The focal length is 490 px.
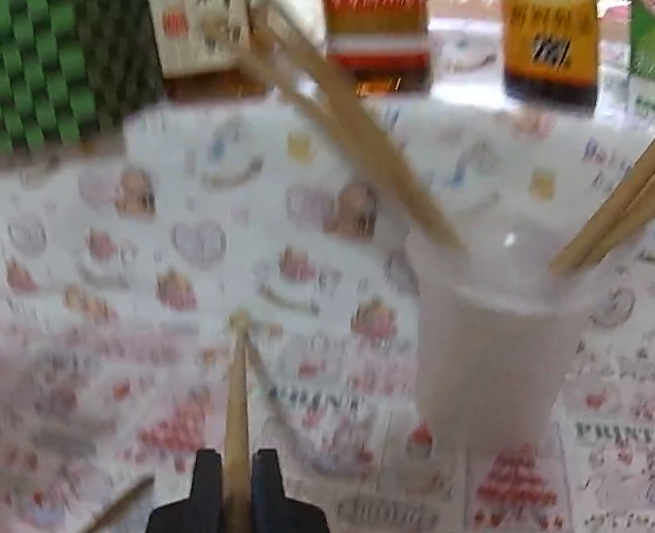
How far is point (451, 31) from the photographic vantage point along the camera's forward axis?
325 mm

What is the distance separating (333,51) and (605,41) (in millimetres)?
236

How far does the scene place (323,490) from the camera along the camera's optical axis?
205 millimetres

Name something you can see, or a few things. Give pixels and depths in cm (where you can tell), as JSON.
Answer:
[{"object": "gold fork", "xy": [94, 530], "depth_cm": 17.8}, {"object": "plastic cup", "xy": [494, 350], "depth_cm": 19.2}, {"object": "counter", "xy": [638, 518], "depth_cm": 17.7}, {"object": "wooden chopstick", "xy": [236, 430]}]

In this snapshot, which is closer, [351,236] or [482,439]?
[482,439]

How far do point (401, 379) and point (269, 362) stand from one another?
8.1 centimetres

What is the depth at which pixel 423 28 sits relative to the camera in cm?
25.8

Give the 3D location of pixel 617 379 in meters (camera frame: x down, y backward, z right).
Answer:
(0.062, -0.266, 0.187)

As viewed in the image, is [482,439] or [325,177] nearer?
[482,439]

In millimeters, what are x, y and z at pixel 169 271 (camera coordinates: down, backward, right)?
(2, -308, -103)

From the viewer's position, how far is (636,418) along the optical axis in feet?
0.78

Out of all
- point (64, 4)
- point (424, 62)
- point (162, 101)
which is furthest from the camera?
point (162, 101)

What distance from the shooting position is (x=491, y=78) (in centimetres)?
31.1

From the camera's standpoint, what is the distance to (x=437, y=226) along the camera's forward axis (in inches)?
7.67

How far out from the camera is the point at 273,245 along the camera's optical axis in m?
0.29

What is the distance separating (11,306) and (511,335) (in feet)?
1.20

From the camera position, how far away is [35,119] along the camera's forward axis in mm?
240

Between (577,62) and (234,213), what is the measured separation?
217 mm
